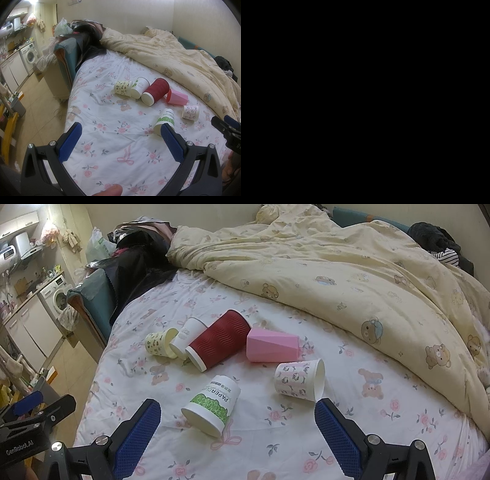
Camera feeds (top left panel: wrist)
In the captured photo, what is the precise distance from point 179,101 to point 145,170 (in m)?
0.311

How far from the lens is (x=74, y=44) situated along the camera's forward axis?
434 mm

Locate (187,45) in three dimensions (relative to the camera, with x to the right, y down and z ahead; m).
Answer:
(0.994, -0.763, 0.960)

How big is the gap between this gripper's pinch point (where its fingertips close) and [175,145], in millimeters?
83

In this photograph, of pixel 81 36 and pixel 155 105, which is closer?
pixel 155 105

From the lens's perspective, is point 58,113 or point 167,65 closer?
point 167,65

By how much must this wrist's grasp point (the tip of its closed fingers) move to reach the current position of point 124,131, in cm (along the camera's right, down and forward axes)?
(1.1, 7.7, 15.8)

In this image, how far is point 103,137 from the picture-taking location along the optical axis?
26.7 cm

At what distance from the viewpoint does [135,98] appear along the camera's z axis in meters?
0.395

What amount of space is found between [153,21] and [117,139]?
1797 millimetres

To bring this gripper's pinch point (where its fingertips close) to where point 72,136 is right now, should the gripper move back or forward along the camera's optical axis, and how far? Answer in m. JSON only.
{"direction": "back", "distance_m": 0.048}

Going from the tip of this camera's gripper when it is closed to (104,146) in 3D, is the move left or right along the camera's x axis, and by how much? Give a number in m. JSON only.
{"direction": "left", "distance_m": 0.049}

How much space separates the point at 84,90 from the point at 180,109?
448 millimetres

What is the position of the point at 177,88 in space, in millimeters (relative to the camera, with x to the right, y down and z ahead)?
(304, -43, 440)

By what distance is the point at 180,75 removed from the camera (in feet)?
1.458

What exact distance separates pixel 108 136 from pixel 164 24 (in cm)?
190.6

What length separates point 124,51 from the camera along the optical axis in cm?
73.0

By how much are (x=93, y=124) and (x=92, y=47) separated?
87.8cm

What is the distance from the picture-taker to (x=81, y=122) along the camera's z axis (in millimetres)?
289

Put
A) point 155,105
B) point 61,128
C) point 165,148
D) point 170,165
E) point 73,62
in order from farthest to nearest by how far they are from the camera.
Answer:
point 61,128
point 73,62
point 155,105
point 165,148
point 170,165

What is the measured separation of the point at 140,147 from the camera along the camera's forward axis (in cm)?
25.1

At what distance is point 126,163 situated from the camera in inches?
8.32

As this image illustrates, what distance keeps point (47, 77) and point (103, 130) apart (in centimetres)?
74.9

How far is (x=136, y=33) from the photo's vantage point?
1295mm

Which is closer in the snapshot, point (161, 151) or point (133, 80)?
point (161, 151)

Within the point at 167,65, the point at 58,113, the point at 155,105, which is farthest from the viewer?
the point at 58,113

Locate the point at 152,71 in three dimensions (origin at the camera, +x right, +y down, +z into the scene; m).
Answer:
(0.205, -0.162, 0.563)
